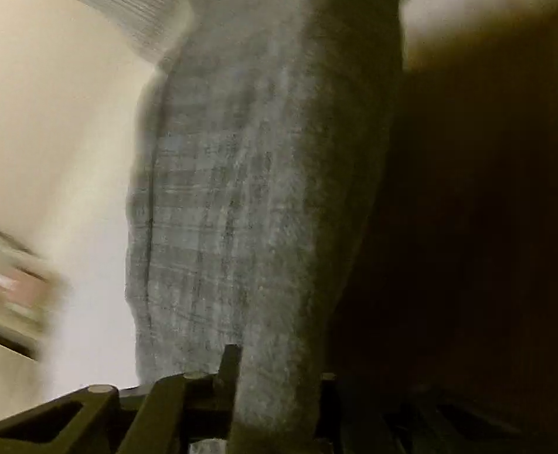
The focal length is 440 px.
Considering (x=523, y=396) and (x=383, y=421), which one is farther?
(x=523, y=396)

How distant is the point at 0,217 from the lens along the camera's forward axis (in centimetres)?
133.6

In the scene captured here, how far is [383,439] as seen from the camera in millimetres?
72

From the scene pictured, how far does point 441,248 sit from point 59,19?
3.659 feet

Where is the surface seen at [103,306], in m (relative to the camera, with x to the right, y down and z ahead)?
(-0.266, 0.118, 0.611)

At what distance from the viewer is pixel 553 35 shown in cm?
17.2

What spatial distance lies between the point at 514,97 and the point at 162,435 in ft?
0.67

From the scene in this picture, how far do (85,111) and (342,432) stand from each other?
122.4cm

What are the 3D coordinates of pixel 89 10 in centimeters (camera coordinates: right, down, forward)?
(-46.8, -55.3, 91.6)

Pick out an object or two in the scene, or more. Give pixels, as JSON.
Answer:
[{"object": "grey garment", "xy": [268, 183]}]

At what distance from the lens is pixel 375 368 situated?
19.4 centimetres

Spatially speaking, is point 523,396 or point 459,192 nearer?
point 523,396

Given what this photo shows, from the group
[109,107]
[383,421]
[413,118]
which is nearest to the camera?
[383,421]

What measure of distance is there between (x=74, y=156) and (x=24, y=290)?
2.184ft

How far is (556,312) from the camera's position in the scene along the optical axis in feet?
0.43

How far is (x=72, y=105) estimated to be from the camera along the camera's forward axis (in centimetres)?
108.8

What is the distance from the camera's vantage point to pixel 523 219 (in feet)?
0.52

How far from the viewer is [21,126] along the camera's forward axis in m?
1.12
